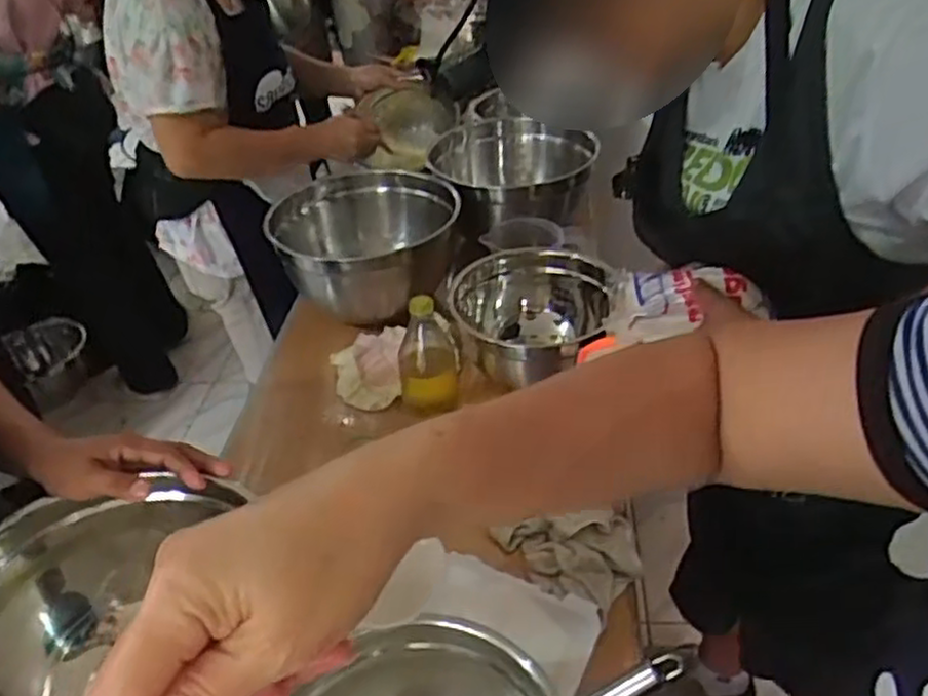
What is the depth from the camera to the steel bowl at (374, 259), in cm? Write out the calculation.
Opposite edges: (263, 229), (456, 229)
True size across the line of sight ≈ 27.1 cm
Size in pixels = 456 − 263 = 193 px
Focal length ≈ 740 px
Depth = focal length × true size ÷ size in pixels = 740 × 27.1 ÷ 193 = 103.9 cm
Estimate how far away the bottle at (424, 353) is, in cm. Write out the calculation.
Opposite edges: (427, 295), (427, 412)
True size across the line of sight ≈ 13.6 cm
Size in pixels = 412 − 295 = 117 px
Depth = focal length × true size ÷ size in pixels = 740 × 13.6 ÷ 117 = 86.0 cm
